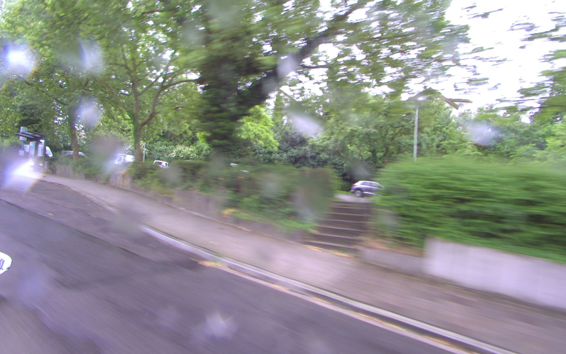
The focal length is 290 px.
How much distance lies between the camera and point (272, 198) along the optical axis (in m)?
7.81

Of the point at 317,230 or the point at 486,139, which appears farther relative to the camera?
the point at 486,139

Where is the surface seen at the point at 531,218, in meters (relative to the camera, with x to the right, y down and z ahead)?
(4.32, 0.56, 5.08)

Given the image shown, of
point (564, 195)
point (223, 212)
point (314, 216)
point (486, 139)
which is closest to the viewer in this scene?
point (564, 195)

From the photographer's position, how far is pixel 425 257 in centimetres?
562

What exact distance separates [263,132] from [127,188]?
20.6 metres

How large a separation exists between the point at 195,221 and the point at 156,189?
5.00m

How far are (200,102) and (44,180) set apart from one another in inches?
541

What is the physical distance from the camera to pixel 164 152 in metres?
51.6

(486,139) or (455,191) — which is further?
(486,139)

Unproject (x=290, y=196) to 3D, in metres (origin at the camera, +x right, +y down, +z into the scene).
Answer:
(0.17, 0.30, 7.70)

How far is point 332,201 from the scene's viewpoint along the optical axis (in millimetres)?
8760

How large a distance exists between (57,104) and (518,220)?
3090 centimetres

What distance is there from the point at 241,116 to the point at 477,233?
771 centimetres

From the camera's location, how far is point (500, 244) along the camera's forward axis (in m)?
5.26

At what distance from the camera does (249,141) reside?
118 ft

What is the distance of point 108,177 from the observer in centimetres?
1706

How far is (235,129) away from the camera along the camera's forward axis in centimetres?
988

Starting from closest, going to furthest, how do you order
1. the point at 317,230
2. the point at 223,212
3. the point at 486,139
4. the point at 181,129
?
the point at 317,230 → the point at 223,212 → the point at 181,129 → the point at 486,139

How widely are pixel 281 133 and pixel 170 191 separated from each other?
130 feet

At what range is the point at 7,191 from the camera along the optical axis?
11.2 metres

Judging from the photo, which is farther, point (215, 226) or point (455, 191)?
point (215, 226)

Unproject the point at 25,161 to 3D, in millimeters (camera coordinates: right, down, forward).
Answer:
(-23061, -1978, 25883)
